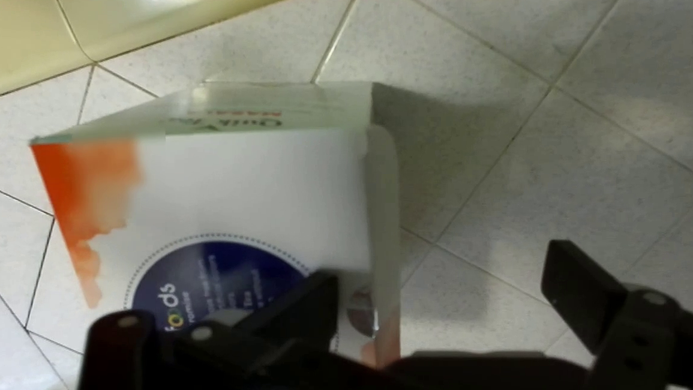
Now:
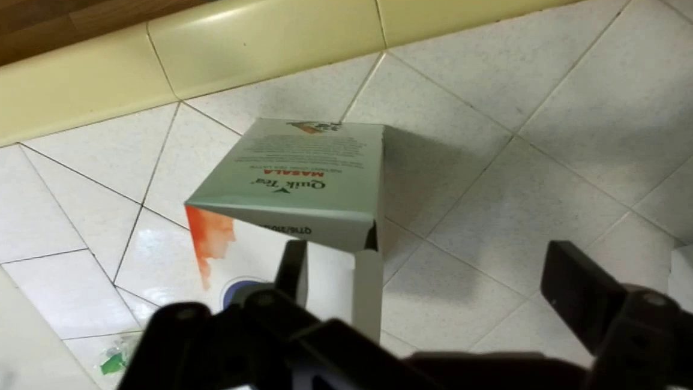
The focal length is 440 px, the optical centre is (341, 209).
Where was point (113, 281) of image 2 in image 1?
[25, 324]
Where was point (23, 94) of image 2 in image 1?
out of view
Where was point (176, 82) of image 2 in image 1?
[83, 34]
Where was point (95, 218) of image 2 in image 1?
out of view
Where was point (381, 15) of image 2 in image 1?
out of view
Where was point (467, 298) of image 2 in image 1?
[495, 324]
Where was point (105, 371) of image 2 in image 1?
out of view
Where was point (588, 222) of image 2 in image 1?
[656, 208]
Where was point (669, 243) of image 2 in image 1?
out of view
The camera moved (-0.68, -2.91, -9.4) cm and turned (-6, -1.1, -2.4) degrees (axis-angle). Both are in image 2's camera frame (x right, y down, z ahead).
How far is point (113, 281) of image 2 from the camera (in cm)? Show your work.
Same point in image 1: (25, 324)
Lens distortion: small
Corrected for the turn = (25, 324) rotated by (6, 1.1, 2.4) degrees = (40, 262)
Disparity in x = 40 - 113 = -73 px
Pixels from centre = 40 - 341 = -301 px
Depth = (focal length * move right - pixels from centre * move ahead) / disparity = (440 * (-0.68) - (-301) * (-9.4)) / (-73) = (-299.2 - 2829.4) / (-73) = -3128.6 / (-73) = 42.9 cm
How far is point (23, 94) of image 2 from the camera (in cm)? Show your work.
Same point in image 1: out of view, so can't triangulate
Estimated depth ~ 32.9 cm
